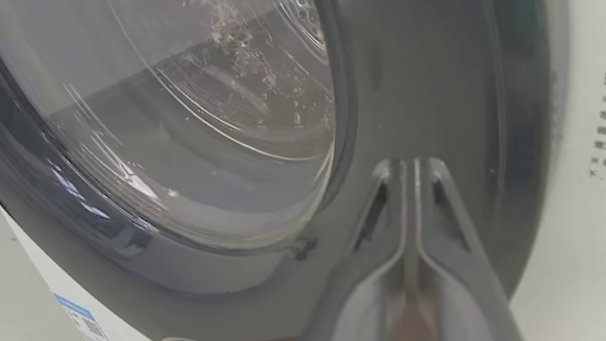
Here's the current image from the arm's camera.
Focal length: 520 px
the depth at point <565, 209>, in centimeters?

Looks like 19.7 cm.

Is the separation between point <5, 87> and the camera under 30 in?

Yes

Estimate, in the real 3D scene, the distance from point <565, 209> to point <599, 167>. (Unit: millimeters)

Best guess: 25 mm.

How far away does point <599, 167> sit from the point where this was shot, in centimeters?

It's 18.0 cm away.

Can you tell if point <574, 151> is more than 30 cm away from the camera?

No

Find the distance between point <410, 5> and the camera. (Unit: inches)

6.3 in.

